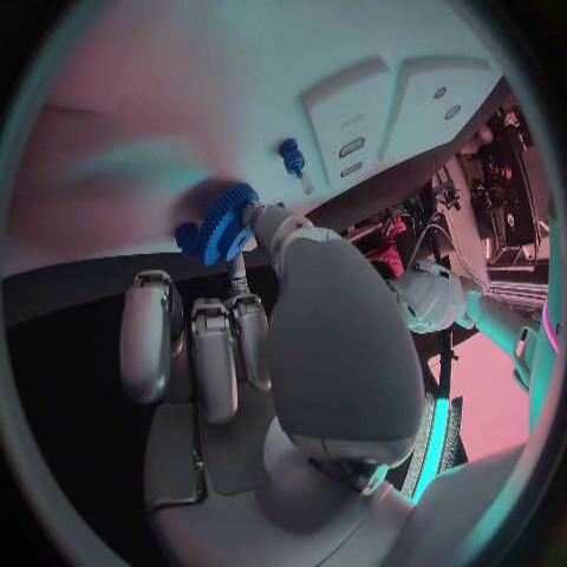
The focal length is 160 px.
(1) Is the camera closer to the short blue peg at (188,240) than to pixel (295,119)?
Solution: No
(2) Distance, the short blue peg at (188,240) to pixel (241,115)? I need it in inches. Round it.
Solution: Best guess: 4in.
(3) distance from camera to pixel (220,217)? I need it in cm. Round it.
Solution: Around 10cm.
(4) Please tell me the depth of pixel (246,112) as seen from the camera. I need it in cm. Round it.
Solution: Maybe 6cm.
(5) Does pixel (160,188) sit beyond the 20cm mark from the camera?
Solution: No
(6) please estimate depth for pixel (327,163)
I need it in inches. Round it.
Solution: 5in.
